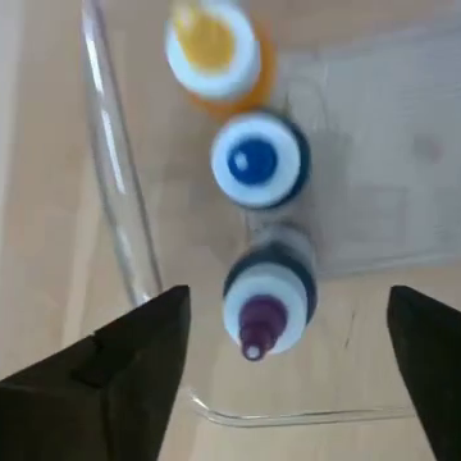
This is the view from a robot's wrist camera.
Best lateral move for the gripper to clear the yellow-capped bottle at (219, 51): right.
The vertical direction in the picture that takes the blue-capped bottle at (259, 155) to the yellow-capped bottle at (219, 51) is up.
